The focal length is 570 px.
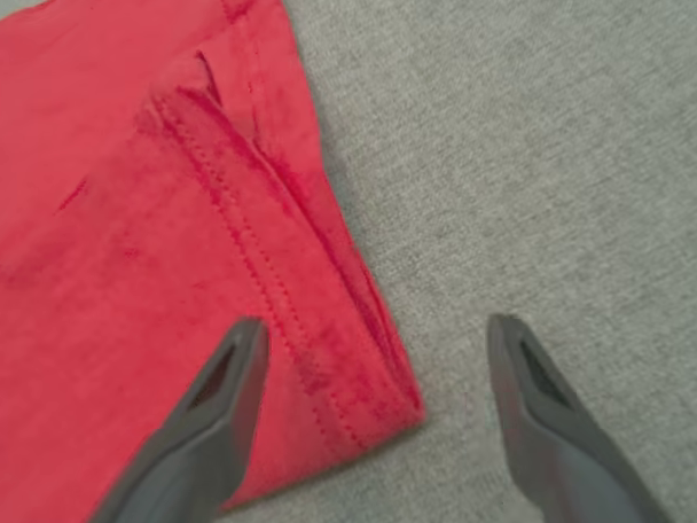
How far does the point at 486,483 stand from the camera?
0.102 metres

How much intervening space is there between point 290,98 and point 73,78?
10.1 cm

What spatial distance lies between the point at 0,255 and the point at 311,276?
107mm

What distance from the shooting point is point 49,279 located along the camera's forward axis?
0.518 feet

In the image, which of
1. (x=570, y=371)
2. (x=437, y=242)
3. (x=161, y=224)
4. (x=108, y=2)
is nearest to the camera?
(x=570, y=371)

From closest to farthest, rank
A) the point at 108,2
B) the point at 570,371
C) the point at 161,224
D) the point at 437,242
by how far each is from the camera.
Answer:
the point at 570,371, the point at 437,242, the point at 161,224, the point at 108,2

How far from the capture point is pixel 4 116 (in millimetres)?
215

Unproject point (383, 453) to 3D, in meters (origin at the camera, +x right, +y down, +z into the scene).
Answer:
(0.007, 0.038, 0.110)

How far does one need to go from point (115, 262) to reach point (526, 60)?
116 millimetres

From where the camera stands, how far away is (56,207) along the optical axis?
17.4 cm

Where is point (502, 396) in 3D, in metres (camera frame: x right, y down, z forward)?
(0.025, 0.022, 0.092)

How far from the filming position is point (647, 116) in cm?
12.0

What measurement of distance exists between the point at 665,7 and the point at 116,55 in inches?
6.86

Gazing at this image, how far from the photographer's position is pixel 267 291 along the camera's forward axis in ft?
0.426

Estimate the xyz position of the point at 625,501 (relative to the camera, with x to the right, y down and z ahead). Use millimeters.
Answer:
(33, 28, 65)

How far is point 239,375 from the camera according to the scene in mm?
91

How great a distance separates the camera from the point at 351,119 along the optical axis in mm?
150

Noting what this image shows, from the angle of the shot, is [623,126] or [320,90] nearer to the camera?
[623,126]

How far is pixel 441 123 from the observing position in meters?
0.139

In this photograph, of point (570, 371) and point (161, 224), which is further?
point (161, 224)

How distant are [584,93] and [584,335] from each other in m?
0.057

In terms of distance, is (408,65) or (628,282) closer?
(628,282)

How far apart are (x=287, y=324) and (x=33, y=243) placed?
8.9 cm
